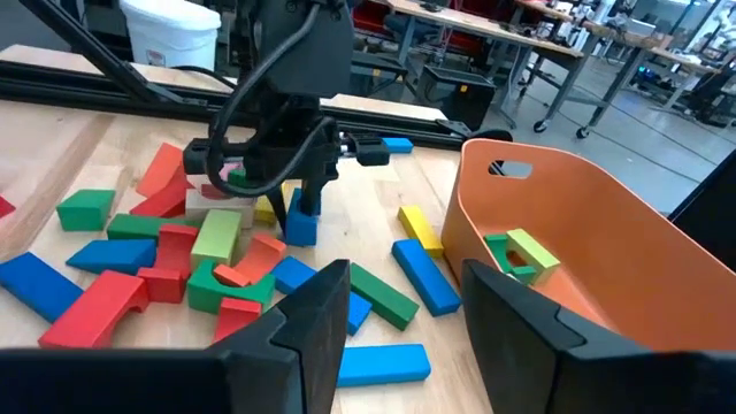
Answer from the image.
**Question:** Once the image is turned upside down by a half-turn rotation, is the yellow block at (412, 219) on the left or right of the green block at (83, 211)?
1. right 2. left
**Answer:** 2. left

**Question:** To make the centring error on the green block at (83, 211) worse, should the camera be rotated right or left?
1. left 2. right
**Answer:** 2. right

